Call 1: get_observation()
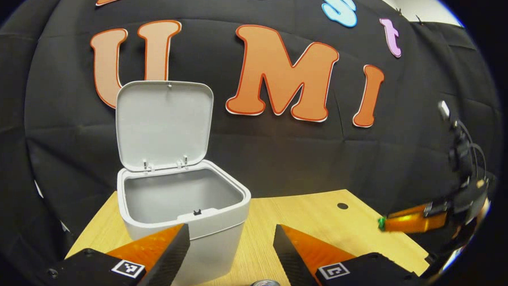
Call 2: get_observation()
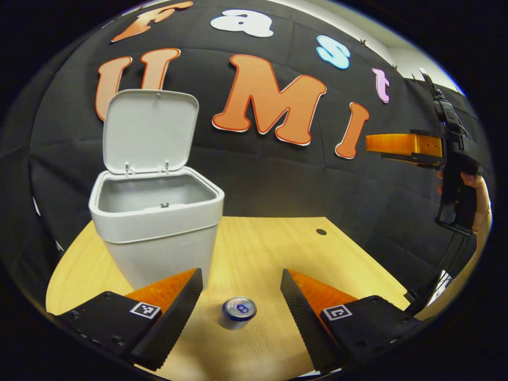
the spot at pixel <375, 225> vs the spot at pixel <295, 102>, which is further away The spot at pixel <375, 225>
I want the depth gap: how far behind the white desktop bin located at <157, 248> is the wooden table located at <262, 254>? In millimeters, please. 340 millimeters
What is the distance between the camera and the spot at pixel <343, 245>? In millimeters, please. 673 millimeters
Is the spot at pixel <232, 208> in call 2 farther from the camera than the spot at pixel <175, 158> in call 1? Yes
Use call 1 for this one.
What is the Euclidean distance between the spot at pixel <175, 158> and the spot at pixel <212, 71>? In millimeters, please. 285 millimeters
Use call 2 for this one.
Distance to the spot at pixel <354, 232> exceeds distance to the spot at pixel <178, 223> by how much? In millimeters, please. 812 millimeters
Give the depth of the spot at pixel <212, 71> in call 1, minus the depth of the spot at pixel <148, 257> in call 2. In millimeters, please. 262 millimeters
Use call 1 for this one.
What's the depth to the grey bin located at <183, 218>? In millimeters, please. 214 millimeters
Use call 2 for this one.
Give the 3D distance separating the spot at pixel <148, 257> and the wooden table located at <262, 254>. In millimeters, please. 418 millimeters
